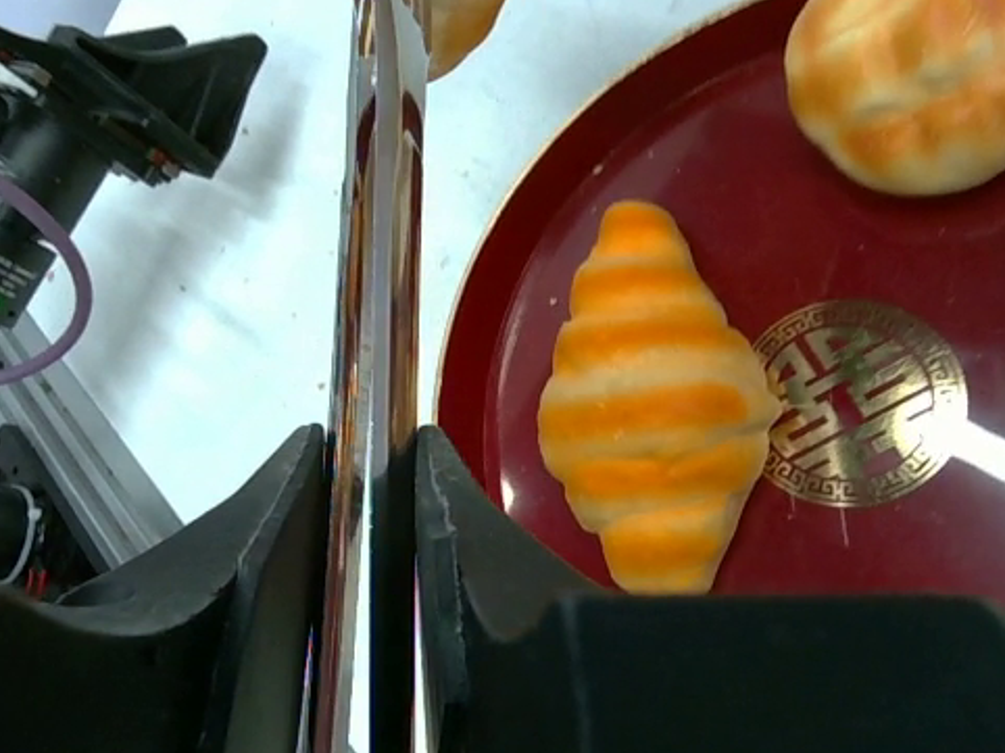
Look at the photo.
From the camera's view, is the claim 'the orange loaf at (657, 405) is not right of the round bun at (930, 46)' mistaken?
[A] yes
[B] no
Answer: [B] no
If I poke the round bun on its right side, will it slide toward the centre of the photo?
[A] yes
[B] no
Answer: [A] yes
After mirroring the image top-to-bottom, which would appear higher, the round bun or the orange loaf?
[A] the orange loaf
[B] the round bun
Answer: [A] the orange loaf
